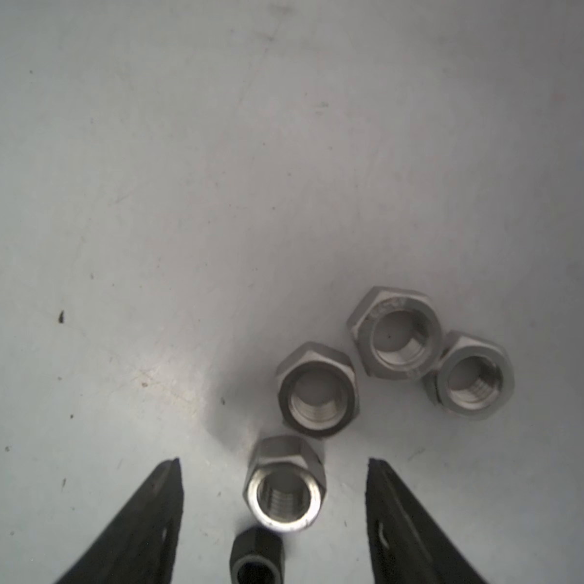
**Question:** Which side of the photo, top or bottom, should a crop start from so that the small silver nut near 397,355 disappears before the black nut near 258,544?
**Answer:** top

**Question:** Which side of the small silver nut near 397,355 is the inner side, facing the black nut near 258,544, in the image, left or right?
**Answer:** left

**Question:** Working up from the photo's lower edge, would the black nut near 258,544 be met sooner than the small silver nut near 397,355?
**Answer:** yes

